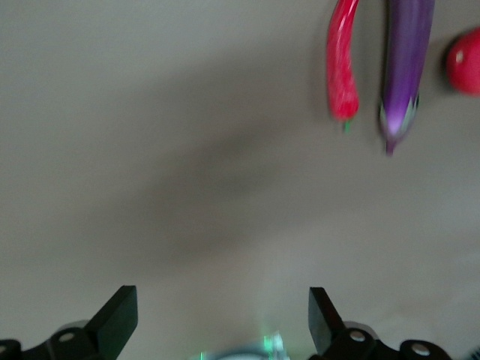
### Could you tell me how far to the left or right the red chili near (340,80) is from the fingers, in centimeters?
Estimate: 11.9 centimeters right.

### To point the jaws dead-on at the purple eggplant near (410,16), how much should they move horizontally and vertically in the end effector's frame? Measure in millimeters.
The gripper should go 178 millimeters right and 216 millimeters up.

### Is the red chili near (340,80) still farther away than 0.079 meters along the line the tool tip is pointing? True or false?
True.

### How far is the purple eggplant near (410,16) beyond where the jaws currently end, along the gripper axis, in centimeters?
About 14.2 centimeters.

